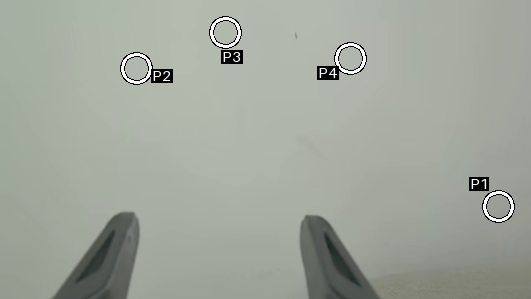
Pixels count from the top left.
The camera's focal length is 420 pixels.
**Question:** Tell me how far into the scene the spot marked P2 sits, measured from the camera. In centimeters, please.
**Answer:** 61.0 centimeters, roughly.

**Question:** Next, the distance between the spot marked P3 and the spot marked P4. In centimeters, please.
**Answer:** Roughly 18.3 centimeters in a straight line.

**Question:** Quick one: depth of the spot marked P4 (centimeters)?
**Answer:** I'd estimate 62.4 centimeters.

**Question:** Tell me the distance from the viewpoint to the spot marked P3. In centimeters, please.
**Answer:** The camera is 60.6 centimeters from the spot marked P3.

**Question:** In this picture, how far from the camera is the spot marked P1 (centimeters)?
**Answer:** It's 69.2 centimeters away.

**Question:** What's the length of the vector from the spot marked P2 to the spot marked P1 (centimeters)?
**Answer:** They're about 61.2 centimeters apart.

